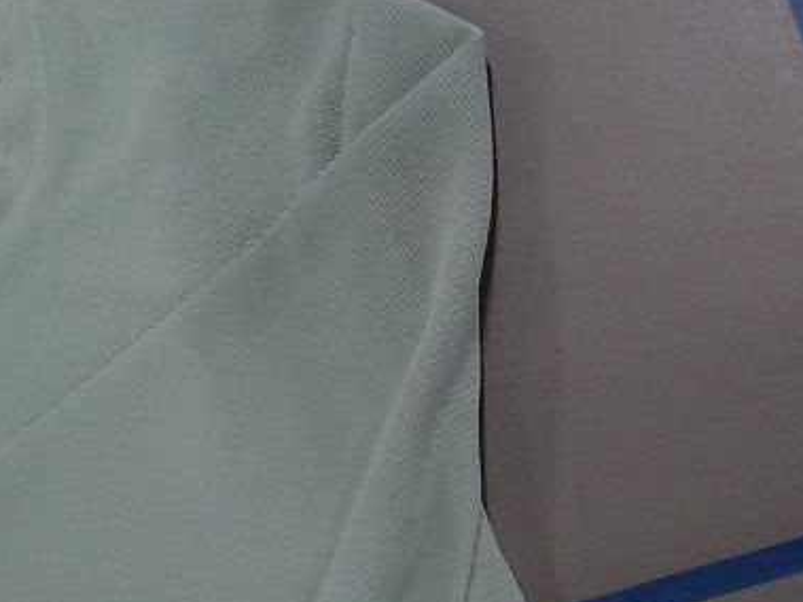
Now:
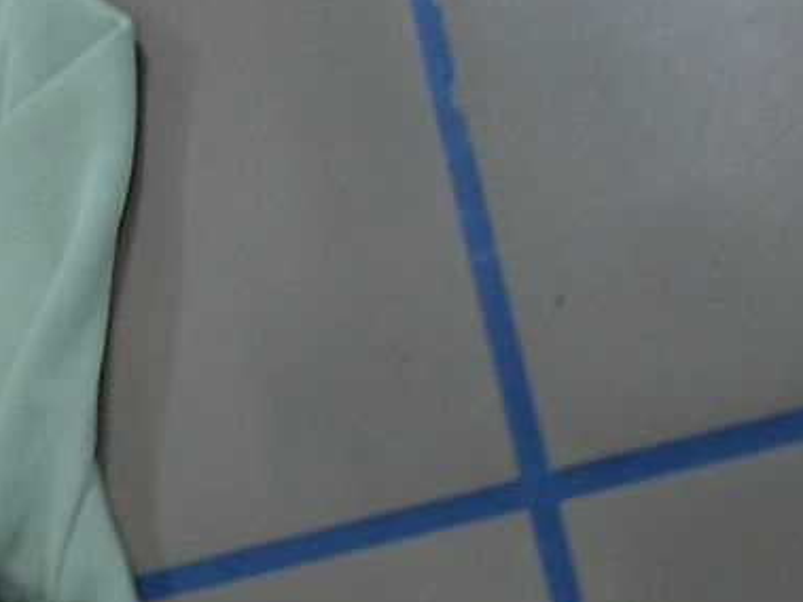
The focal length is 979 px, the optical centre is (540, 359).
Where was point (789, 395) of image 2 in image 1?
out of view
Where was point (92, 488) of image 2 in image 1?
[483, 528]
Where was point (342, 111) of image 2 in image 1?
[718, 109]
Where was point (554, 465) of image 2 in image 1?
out of view
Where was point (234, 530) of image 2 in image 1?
[643, 558]
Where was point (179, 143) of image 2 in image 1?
[536, 155]
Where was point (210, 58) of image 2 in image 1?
[562, 65]
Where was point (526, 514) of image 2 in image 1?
out of view
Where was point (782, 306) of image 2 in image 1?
out of view
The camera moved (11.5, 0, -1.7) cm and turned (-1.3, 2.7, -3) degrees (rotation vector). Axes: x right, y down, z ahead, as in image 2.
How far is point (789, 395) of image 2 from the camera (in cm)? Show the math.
Same point in image 1: out of view, so can't triangulate
Depth ≈ 29.2 cm
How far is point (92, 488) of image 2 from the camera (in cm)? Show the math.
Same point in image 1: (483, 528)
Lens distortion: small
Corrected for the turn = (483, 528) rotated by (1.3, -2.7, 3) degrees = (429, 501)
Disparity in x = 429 - 92 = 337 px
Pixels from centre = 429 - 540 = -111 px
Depth = (focal length · move right - pixels from centre · move ahead) / disparity = (979 · 11.5 - (-111) · (-1.7)) / 337 = (11258.5 - 188.7) / 337 = 11069.8 / 337 = 32.8 cm
